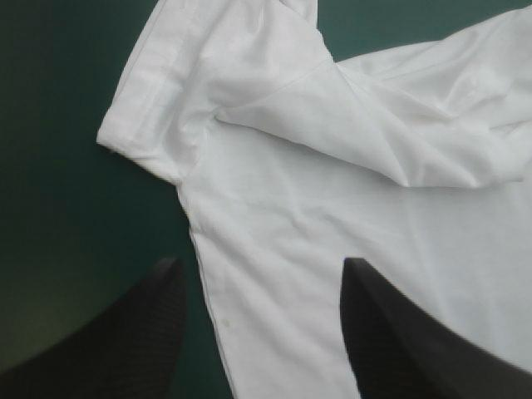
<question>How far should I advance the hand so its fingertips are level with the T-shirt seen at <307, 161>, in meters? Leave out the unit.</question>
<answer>0.187</answer>
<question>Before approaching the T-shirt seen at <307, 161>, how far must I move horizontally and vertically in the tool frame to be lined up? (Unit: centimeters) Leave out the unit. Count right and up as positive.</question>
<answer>+3.4, -2.4</answer>
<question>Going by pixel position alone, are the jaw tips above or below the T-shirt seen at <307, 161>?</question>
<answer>below</answer>
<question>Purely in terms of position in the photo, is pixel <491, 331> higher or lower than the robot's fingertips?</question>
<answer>lower</answer>
